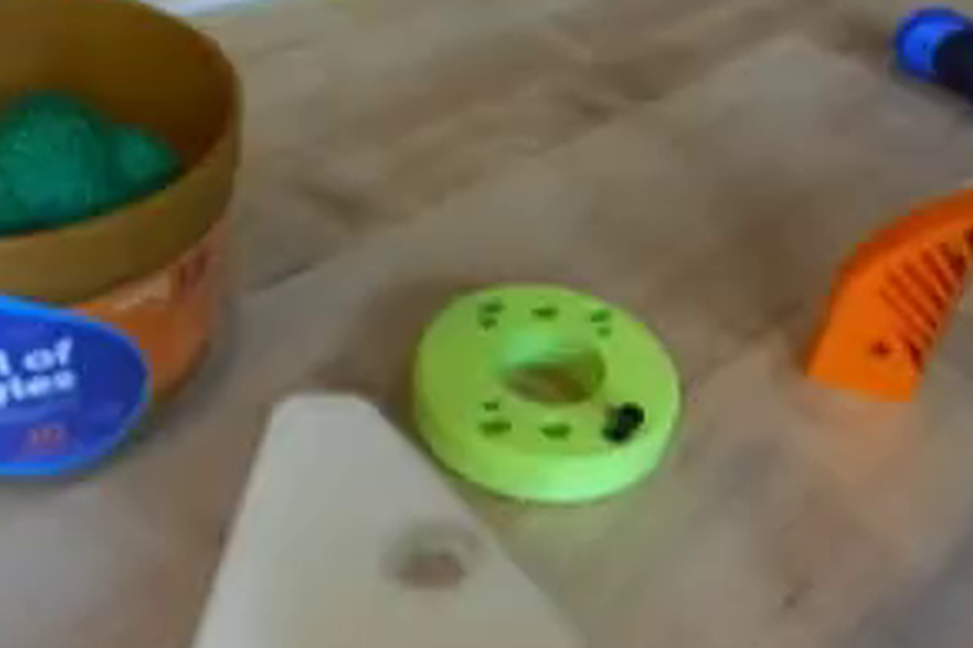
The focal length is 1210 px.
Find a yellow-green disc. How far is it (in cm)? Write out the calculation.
Location: (542, 370)
Edge pixels: (413, 393), (679, 393)
Size in pixels = 679 − 413 = 266 px
Physical size ≈ 8.6 cm
Distance = focal length × physical size ÷ size in pixels = 1210 × 8.6 ÷ 266 = 39.1 cm
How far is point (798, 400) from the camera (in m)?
0.43
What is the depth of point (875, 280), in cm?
41.6
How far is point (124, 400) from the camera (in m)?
0.34
